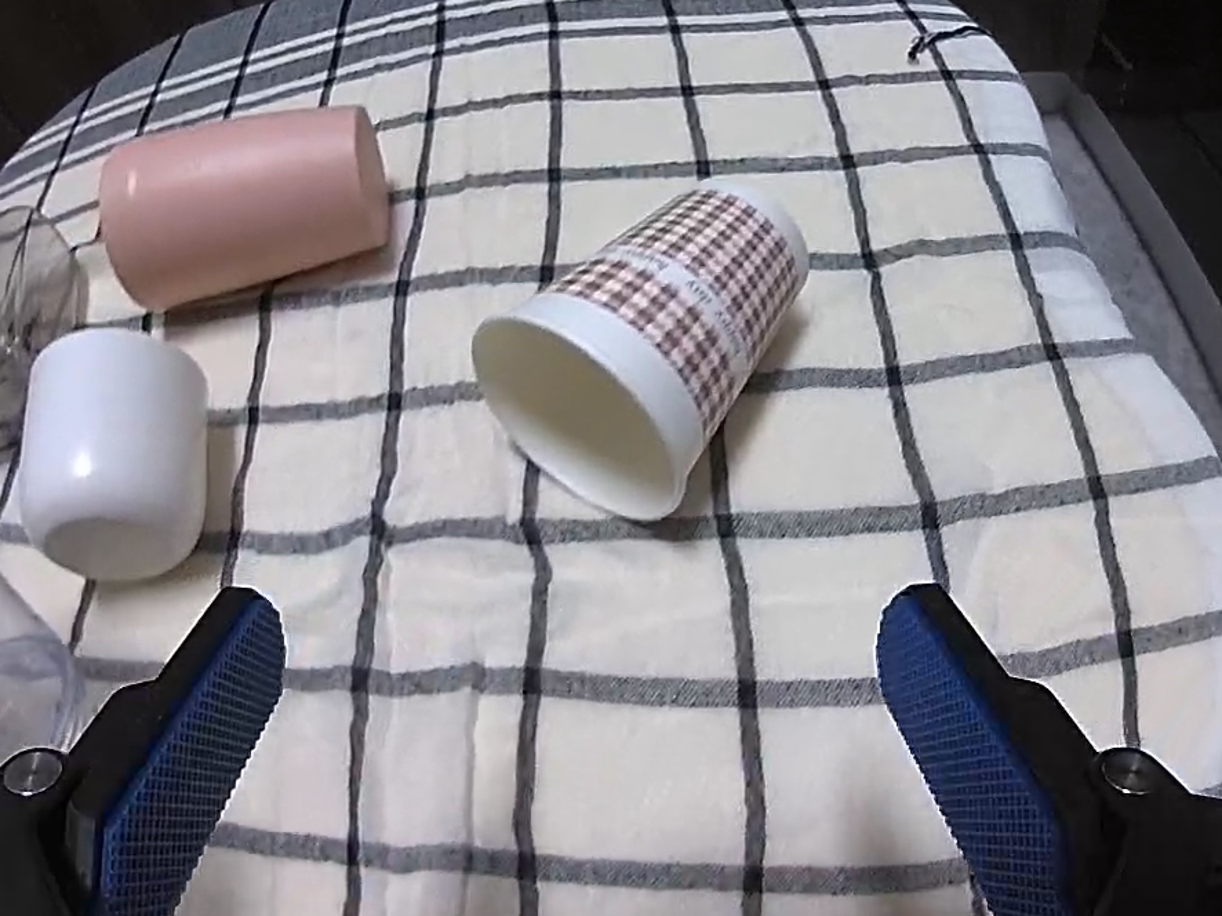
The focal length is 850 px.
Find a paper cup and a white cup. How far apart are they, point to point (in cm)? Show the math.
Paper cup: at (624, 362), depth ≈ 20.4 cm
White cup: at (111, 480), depth ≈ 22.4 cm
Difference in the image plane ≈ 15.4 cm
Depth difference = 22.4 - 20.4 = 2.0 cm
Straight-line distance = √(difference in the image plane² + depth difference²) = √(15.4² + 2.0²) = 15.5 cm
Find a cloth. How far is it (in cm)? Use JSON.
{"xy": [585, 891], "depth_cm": 18.8}
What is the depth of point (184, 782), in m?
0.079
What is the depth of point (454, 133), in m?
0.374
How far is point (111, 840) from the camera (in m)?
0.063
